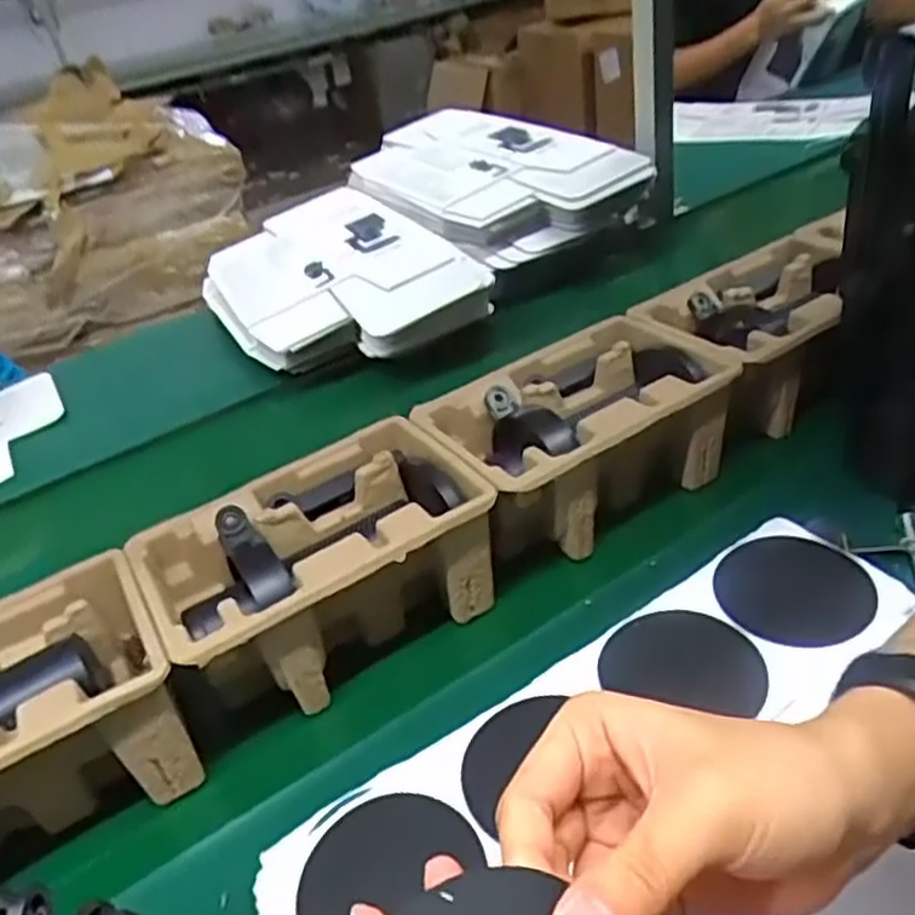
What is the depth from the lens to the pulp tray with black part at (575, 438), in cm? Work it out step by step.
Edges: (488, 481), (741, 365)
Actual size parallel to the image plane: about 22.3 cm
Size in pixels = sqrt((741 - 488)^2 + (481 - 365)^2) = 278 px
Focal length: about 800 px
Depth = focal length * actual size / size in pixels = 800 * 22.3 / 278 = 64.2 cm
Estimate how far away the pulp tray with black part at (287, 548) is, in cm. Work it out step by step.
Edges: (161, 644), (495, 490)
Actual size parallel to the image plane: about 25.9 cm
Size in pixels = sqrt((495 - 161)^2 + (644 - 490)^2) = 368 px
Depth = focal length * actual size / size in pixels = 800 * 25.9 / 368 = 56.3 cm
